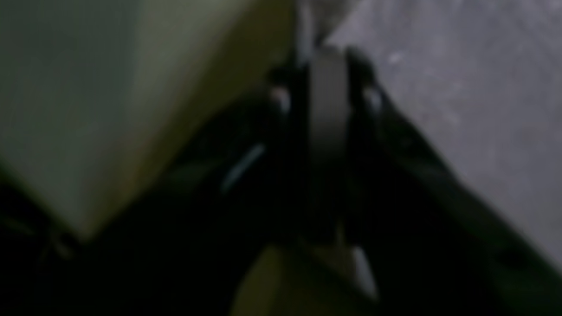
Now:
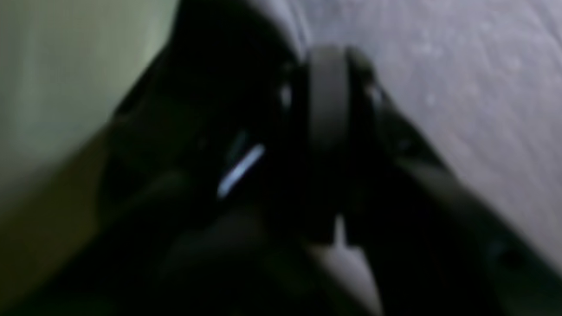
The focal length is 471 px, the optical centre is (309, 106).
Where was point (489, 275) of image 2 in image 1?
on the gripper
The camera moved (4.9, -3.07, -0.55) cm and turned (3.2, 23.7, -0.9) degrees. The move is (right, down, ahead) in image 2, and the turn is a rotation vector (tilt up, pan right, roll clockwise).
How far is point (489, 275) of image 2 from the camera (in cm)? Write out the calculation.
Match in image 1: it moves with the camera, so can't triangulate
Depth ≈ 6.0 cm
